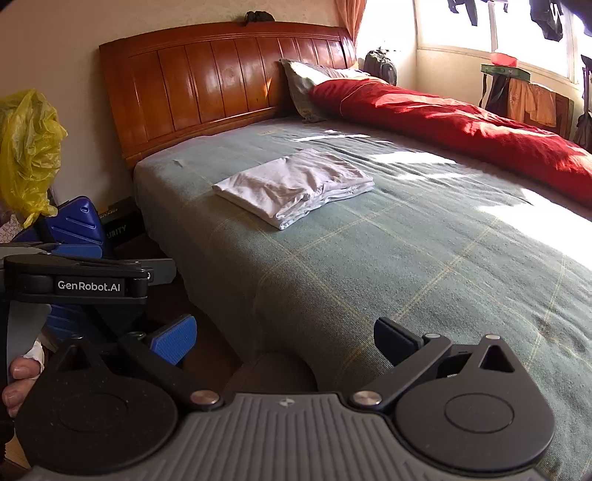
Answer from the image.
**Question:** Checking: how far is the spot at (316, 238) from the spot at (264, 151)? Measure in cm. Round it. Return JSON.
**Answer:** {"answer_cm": 47}

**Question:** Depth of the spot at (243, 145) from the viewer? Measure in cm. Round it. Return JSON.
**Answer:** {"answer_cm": 85}

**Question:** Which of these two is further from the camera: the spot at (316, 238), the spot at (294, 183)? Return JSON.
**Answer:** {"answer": "spot at (294, 183)"}

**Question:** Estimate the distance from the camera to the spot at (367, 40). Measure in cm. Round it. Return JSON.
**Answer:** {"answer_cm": 158}

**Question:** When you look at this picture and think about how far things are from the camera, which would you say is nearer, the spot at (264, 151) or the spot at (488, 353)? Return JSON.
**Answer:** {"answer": "spot at (488, 353)"}

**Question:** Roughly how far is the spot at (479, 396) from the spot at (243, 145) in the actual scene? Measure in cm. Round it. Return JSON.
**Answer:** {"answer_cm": 91}

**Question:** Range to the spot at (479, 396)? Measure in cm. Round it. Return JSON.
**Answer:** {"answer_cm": 5}

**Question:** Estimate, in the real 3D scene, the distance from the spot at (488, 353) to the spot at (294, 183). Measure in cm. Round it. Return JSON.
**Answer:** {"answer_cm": 47}

